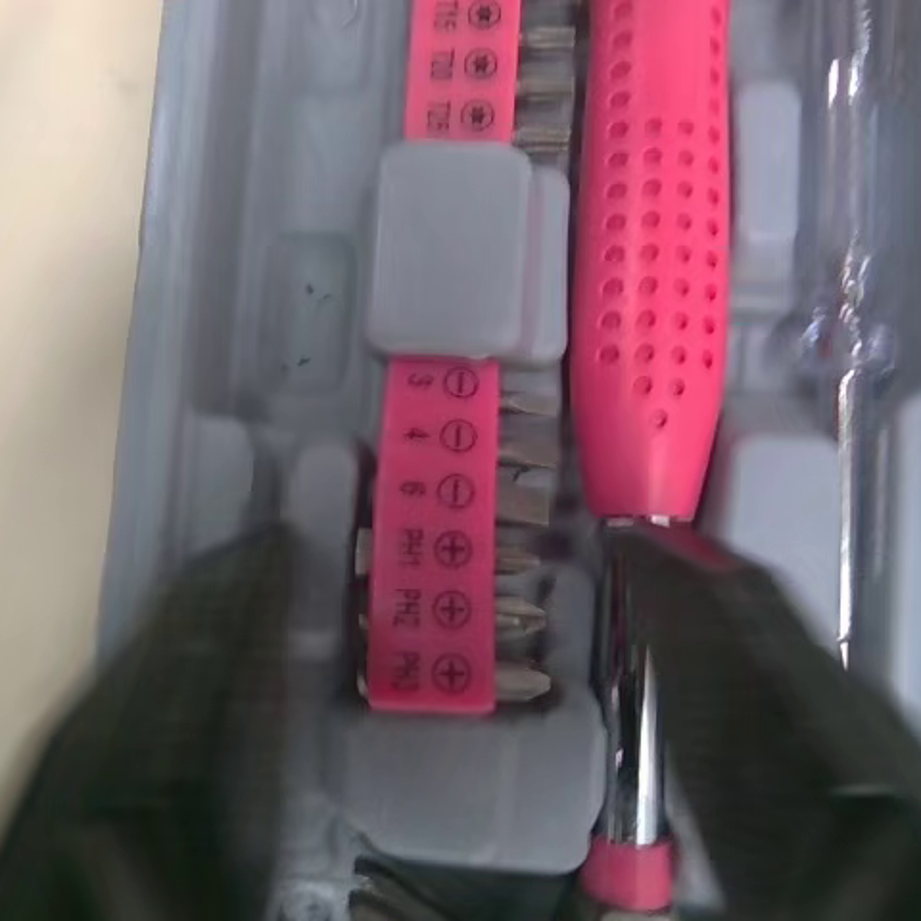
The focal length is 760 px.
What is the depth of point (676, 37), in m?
0.10
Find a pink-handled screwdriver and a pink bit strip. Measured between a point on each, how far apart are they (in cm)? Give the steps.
Pink-handled screwdriver: pixel (645, 288), depth ≈ 10.1 cm
Pink bit strip: pixel (434, 578), depth ≈ 9.8 cm
Offset in the image plane ≈ 4.8 cm
Depth offset = 10.1 - 9.8 = 0.3 cm
Total distance = √(offset in the image plane² + depth offset²) = √(4.8² + 0.3²) = 4.8 cm
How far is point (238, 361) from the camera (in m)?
0.11
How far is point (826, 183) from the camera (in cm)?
10.8
